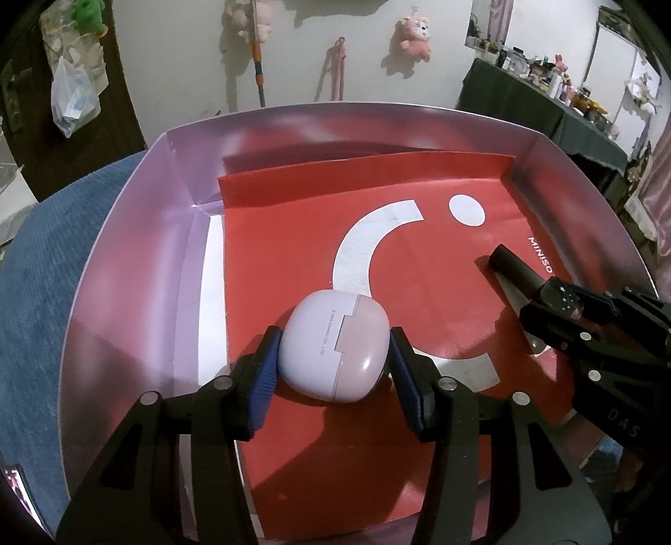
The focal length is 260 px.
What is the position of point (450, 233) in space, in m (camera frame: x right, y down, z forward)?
(0.083, -0.024, 0.170)

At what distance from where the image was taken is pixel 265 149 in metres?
0.16

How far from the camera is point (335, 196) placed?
18.2 cm

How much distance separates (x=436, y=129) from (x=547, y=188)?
12.8 centimetres

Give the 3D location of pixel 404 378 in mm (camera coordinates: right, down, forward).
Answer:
(26, 40, 85)

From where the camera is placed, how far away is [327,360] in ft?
0.31

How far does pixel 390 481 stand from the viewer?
8.6cm

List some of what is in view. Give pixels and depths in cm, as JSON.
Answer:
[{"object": "shallow pink box", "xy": [126, 260], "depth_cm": 9.3}, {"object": "pale lilac-and-pink case", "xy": [331, 348], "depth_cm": 9.8}, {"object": "word MINISO", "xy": [541, 254], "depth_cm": 16.1}]

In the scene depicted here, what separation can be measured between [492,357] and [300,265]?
125 mm

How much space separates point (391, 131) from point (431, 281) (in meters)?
0.11

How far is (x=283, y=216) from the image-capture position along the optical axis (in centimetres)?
17.1

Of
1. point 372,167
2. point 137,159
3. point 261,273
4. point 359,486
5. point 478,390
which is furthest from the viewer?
point 137,159

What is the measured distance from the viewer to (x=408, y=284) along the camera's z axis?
14.7cm

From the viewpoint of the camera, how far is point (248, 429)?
0.06 meters

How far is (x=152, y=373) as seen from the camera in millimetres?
96

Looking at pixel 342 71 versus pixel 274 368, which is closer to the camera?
pixel 274 368

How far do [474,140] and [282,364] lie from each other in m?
0.21

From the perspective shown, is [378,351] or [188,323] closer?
[378,351]
